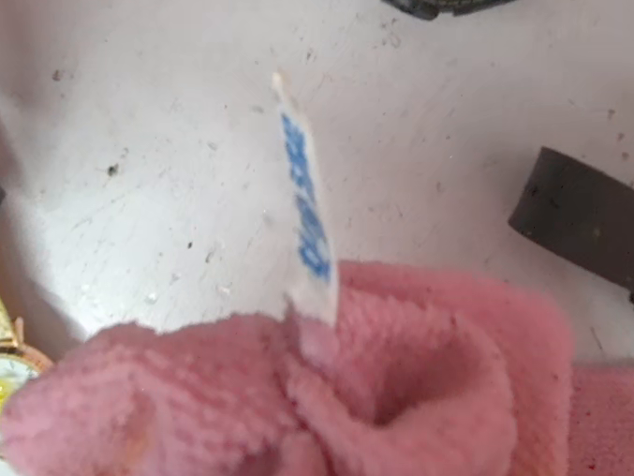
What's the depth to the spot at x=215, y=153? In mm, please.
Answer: About 176 mm from the camera.
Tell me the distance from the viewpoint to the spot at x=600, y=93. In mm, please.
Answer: Looks like 166 mm.
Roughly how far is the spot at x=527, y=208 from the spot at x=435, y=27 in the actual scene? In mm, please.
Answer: Straight line: 54 mm.
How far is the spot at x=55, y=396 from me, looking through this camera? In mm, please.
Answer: 83 mm.
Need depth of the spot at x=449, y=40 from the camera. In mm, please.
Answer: 167 mm or so.
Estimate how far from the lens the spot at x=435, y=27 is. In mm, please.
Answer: That's 167 mm.
